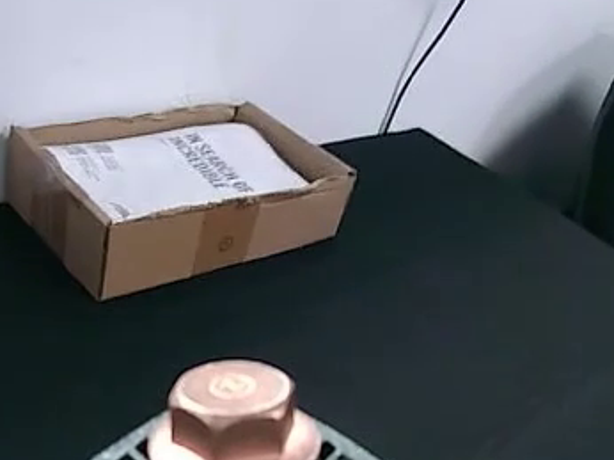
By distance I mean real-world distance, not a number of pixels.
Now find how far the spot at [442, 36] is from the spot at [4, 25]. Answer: approximately 17.0 inches
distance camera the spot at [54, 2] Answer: approximately 19.2 inches
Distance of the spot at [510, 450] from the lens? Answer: approximately 18.9 inches
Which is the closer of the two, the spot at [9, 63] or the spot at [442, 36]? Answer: the spot at [9, 63]
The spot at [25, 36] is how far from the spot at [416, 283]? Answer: approximately 12.6 inches
